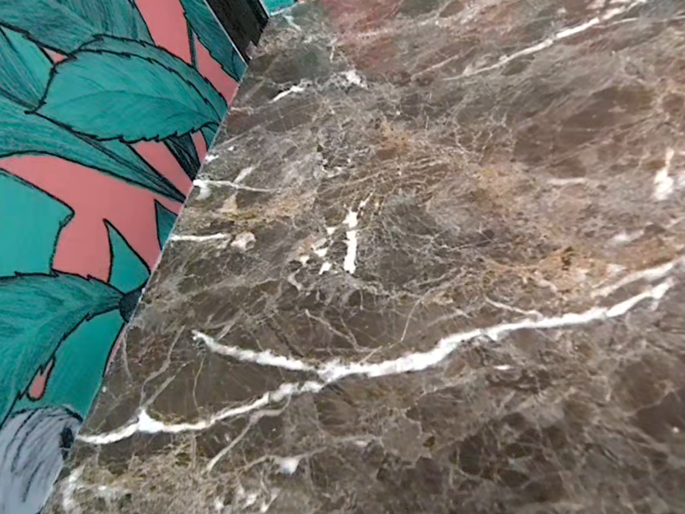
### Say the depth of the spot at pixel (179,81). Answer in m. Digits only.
0.466

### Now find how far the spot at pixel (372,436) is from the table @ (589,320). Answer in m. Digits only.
0.094

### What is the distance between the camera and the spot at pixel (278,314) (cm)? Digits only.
27.7

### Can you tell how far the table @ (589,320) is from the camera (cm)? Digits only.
19.8

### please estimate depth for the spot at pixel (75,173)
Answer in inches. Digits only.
14.9

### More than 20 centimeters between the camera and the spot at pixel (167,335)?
Yes.

